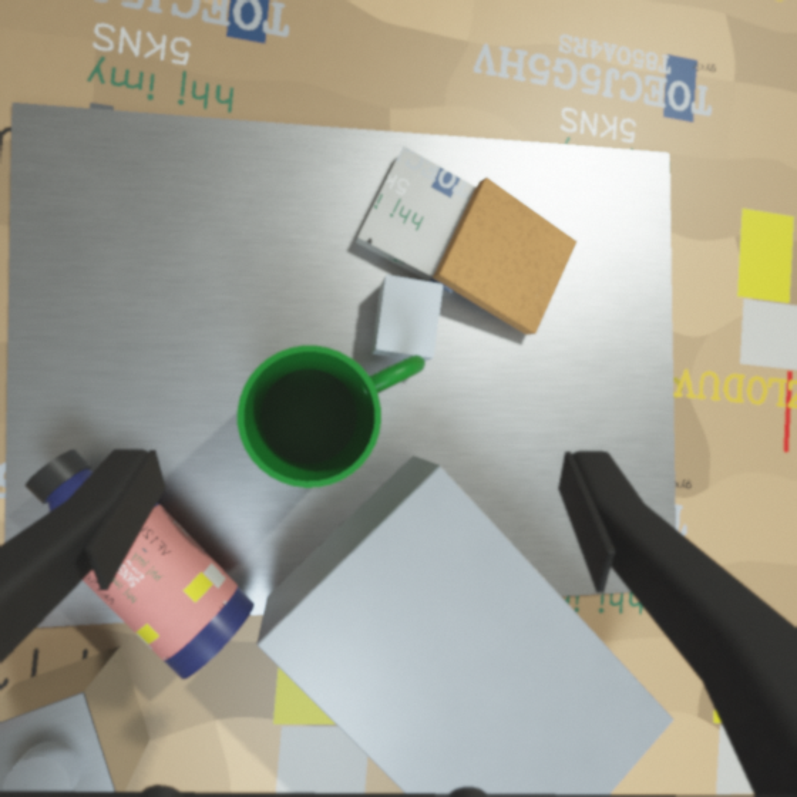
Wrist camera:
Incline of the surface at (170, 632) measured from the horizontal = 13 degrees
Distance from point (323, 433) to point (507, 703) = 18.3cm
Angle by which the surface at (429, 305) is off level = 0 degrees
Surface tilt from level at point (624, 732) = 0 degrees
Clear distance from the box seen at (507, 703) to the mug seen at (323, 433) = 3.2cm
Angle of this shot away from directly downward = 10 degrees
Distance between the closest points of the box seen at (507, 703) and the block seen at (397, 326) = 6.2cm
